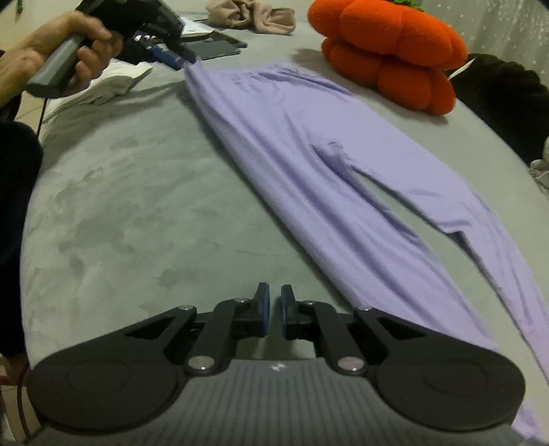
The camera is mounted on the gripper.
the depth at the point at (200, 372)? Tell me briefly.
Estimated at 0.054 meters.
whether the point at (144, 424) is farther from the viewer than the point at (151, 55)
No.
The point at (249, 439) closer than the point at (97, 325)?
Yes.
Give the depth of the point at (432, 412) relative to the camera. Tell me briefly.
Depth: 0.035 meters.
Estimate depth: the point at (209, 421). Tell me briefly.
The camera is 0.038 meters from the point at (209, 421).
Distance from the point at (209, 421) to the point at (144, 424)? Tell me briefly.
About 0.013 meters, straight-line.
